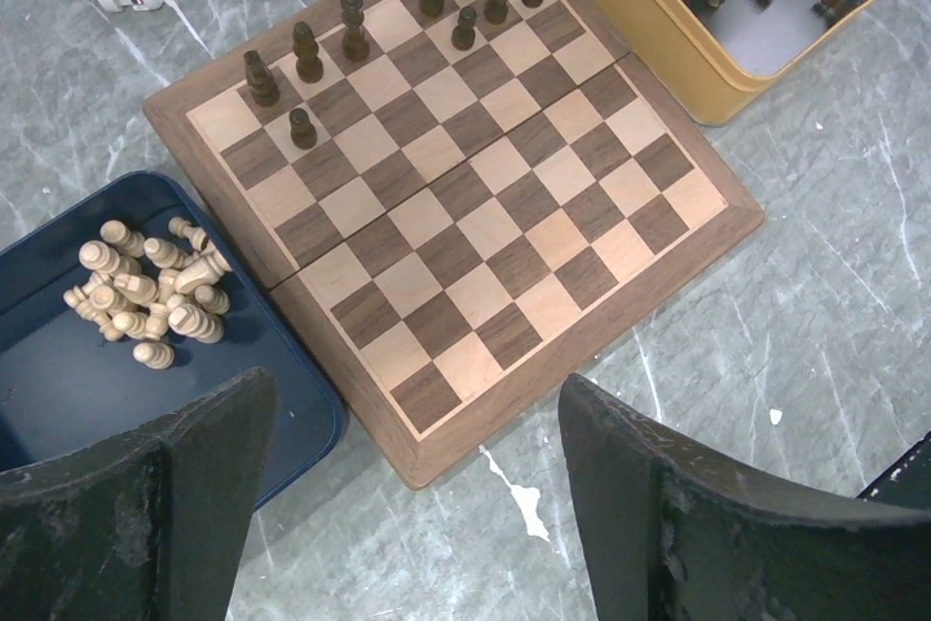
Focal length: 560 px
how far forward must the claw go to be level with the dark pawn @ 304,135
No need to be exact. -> Still 21 centimeters.
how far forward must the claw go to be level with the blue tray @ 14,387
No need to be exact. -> Still 9 centimeters.
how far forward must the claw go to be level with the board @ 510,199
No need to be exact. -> Still 20 centimeters.
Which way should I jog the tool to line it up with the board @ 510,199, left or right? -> Right!
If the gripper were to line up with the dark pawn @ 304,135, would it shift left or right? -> It's left for the dark pawn @ 304,135.
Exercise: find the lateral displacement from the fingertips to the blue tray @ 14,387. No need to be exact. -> About 25 centimeters left, I think.
